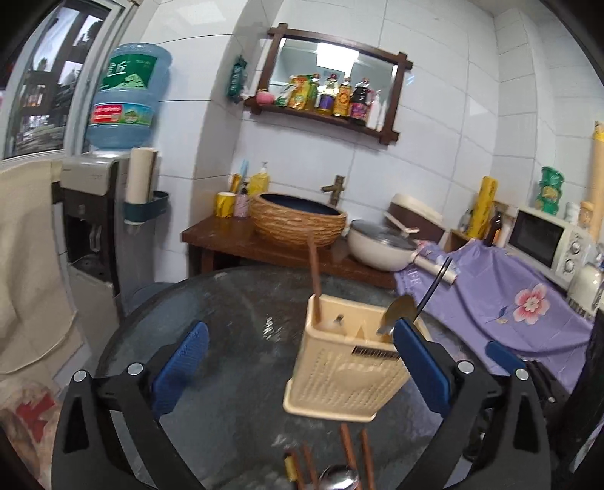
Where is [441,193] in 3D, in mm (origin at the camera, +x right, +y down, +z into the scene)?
(792, -339, 1106)

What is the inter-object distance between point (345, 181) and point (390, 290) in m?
0.604

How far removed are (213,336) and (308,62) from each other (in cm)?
126.9

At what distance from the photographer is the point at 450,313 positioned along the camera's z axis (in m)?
0.676

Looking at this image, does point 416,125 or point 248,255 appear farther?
point 416,125

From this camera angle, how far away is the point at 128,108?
0.459 m

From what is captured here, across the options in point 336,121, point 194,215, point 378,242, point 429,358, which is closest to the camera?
point 429,358

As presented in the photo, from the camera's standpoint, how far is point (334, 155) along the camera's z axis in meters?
1.070

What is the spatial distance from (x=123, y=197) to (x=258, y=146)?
2.354ft

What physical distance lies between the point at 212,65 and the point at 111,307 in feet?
3.092

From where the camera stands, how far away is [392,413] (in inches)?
10.81

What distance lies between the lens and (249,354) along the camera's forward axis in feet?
1.139

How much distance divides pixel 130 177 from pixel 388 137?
42.95 inches

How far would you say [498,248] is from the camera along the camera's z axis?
80.8 cm

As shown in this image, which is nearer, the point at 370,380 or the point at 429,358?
the point at 429,358

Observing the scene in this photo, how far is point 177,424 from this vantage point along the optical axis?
0.193 m

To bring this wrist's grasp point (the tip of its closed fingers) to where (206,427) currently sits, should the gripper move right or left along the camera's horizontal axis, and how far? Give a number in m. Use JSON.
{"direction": "left", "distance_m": 0.116}

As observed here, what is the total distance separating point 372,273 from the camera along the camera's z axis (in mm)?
784

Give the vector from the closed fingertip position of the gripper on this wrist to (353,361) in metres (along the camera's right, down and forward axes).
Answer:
(0.053, 0.075, 0.081)

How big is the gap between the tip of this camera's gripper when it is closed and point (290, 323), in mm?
335

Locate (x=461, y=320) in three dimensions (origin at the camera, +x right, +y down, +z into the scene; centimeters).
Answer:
(56.2, 23.7, 64.8)

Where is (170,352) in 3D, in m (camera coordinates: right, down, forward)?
(-0.053, 0.040, 0.077)

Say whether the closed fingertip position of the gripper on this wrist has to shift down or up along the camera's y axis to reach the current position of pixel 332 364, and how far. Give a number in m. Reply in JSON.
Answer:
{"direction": "down", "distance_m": 0.079}

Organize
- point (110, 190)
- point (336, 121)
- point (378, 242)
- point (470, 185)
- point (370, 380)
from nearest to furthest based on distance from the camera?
point (370, 380), point (110, 190), point (378, 242), point (336, 121), point (470, 185)

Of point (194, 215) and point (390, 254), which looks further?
point (194, 215)

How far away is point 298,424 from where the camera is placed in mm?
244

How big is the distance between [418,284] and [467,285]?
22.1 centimetres
